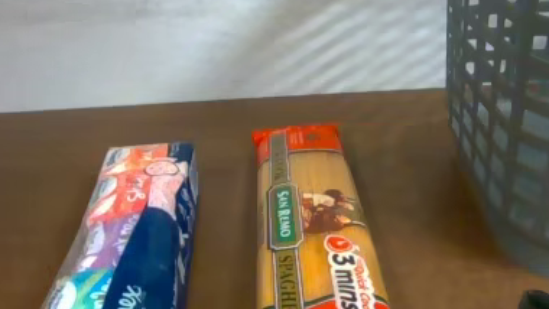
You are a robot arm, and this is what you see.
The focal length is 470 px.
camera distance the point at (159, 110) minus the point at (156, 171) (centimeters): 24
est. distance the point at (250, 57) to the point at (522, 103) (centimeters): 37
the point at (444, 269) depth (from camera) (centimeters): 34
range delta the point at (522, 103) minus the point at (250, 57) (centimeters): -32
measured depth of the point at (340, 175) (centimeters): 40
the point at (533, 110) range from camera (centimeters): 26
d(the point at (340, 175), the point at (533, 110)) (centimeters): 17
